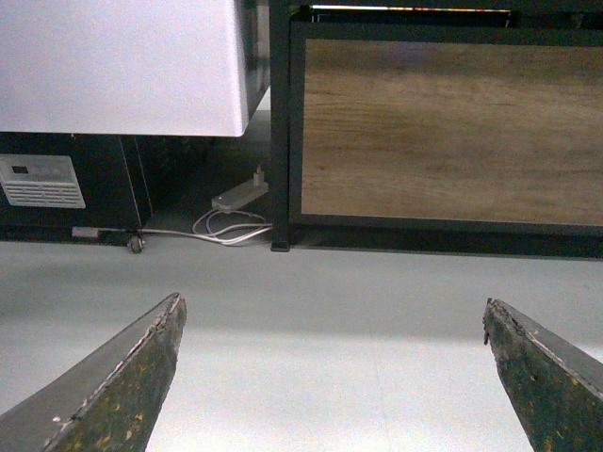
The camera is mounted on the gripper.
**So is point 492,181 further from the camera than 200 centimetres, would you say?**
no

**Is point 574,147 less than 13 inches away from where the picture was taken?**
no

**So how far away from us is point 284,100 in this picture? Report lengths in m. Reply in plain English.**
Seen from the camera, point 284,100 lies at a depth of 0.799 metres.

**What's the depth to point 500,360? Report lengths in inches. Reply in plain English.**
The distance from the camera to point 500,360 is 3.6 inches.

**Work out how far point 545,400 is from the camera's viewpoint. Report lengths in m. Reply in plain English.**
Seen from the camera, point 545,400 lies at a depth of 0.077 metres.

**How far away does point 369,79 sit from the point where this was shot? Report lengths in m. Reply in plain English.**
The camera sees point 369,79 at a depth of 0.761 metres.

